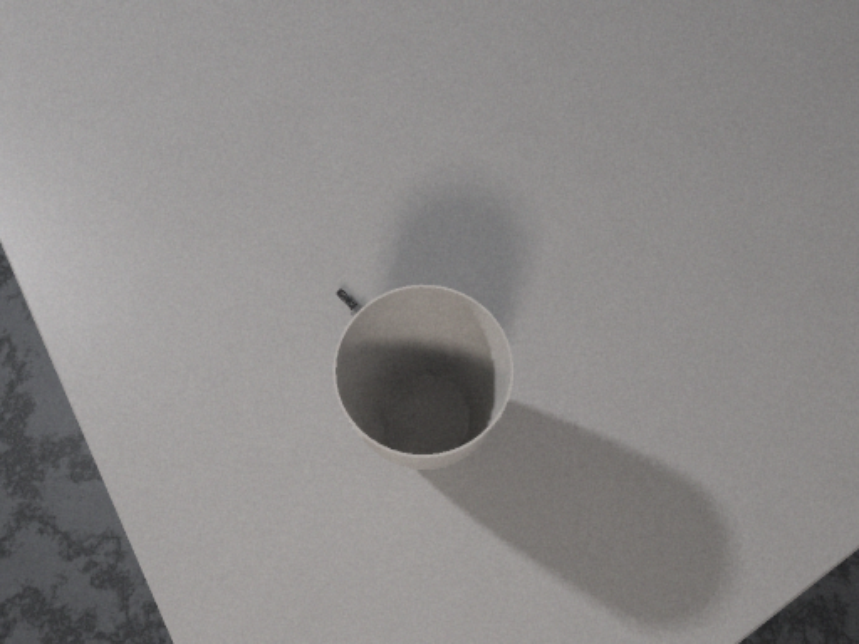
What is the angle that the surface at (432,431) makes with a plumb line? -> 90°.
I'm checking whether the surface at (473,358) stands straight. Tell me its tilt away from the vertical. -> 8°.
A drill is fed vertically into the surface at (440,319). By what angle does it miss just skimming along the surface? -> 4°.
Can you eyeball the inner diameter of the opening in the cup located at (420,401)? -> 0.08 metres.
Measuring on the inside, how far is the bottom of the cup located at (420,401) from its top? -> 0.11 metres.
